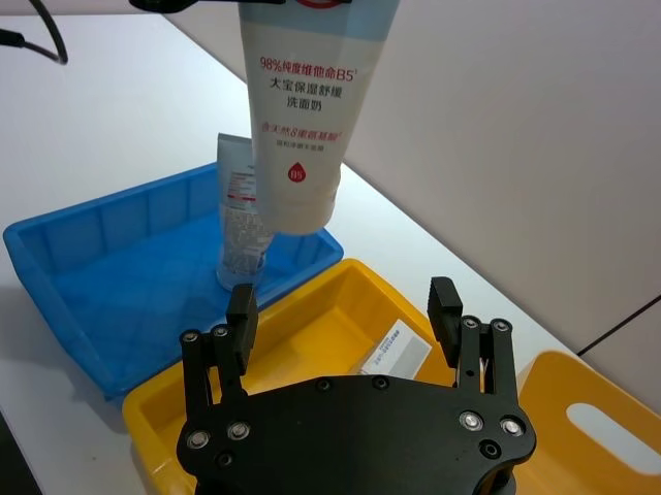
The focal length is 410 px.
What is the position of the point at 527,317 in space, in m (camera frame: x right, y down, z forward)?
(0.241, 0.088, 0.499)

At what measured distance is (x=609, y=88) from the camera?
367 millimetres

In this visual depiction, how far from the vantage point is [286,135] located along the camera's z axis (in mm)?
188

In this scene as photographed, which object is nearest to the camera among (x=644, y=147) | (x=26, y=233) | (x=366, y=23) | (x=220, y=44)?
(x=366, y=23)

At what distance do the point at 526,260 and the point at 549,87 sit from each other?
0.649ft

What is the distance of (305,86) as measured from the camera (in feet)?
0.55

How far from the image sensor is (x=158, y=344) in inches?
14.31

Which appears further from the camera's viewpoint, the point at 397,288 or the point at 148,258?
the point at 397,288

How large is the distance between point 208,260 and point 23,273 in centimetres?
16.9

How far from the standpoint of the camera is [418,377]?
1.251ft

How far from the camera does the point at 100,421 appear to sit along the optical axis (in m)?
0.31

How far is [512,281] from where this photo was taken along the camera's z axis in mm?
513

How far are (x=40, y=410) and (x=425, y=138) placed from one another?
48.6cm

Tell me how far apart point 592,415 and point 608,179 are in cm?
24.7

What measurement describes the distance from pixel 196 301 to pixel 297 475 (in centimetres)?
33.2

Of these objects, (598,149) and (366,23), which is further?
(598,149)

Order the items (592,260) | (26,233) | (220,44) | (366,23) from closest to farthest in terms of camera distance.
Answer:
(366,23), (26,233), (592,260), (220,44)

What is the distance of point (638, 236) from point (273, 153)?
15.15 inches

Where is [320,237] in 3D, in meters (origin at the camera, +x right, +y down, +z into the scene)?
(-0.012, -0.009, 0.410)

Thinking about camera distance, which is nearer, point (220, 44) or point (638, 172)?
point (638, 172)

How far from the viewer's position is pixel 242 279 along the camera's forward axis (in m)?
0.40

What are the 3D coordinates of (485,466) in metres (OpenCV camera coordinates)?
(0.037, 0.053, 0.096)

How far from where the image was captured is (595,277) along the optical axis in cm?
43.8
